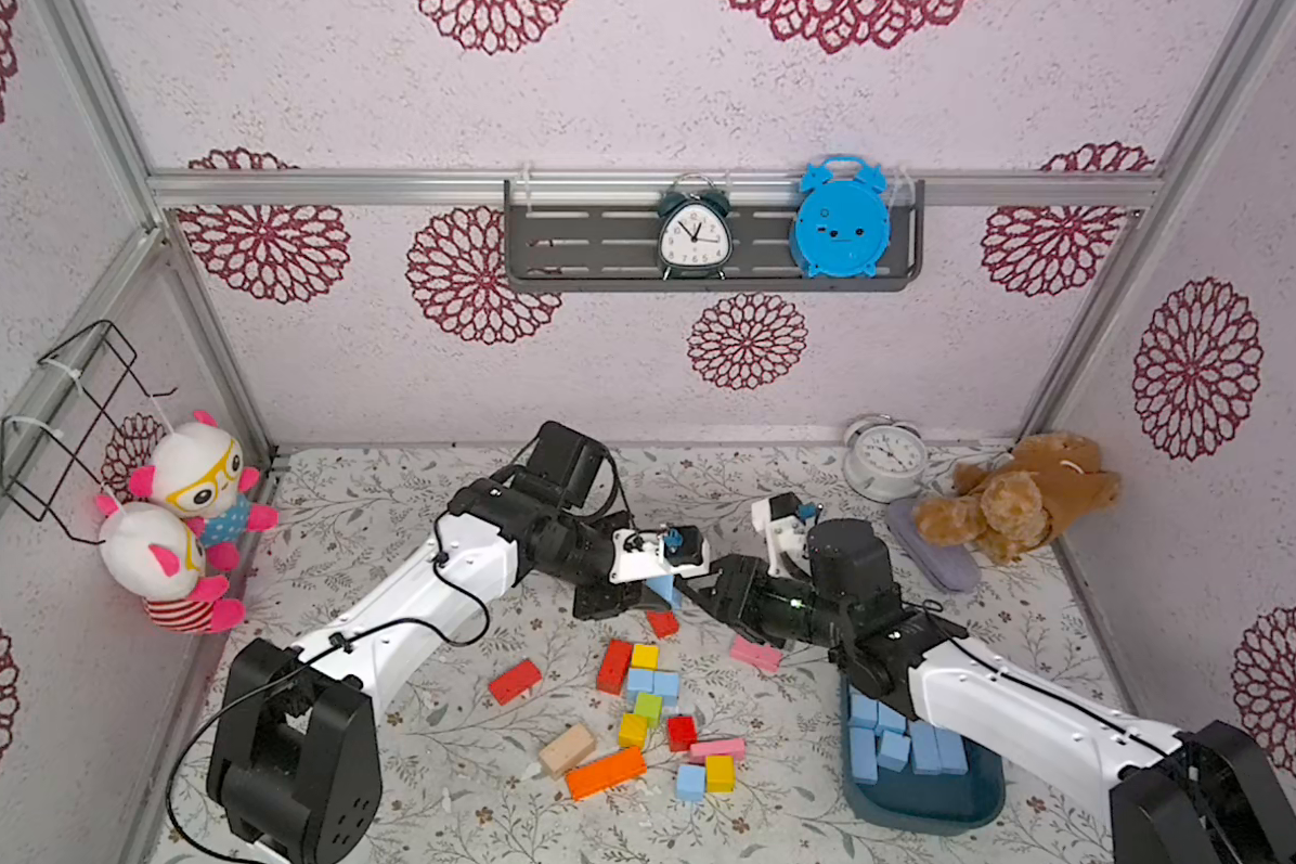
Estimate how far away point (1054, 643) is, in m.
1.022
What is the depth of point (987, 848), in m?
0.865
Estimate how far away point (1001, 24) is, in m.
0.834
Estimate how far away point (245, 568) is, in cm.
112.8
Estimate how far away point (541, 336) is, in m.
1.139
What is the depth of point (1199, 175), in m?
0.919
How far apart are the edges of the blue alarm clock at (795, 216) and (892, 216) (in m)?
0.108
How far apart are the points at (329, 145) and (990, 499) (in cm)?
88.4
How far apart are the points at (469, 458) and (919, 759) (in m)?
0.749
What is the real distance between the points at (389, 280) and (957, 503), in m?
0.799
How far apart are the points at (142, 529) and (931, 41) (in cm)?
97.8
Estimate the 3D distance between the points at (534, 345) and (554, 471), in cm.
49.7
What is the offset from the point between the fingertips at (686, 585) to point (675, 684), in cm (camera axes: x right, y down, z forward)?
-0.3, 12.5, 10.7
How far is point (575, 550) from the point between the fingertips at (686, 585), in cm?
16.7
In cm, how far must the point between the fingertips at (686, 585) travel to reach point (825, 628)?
17.3
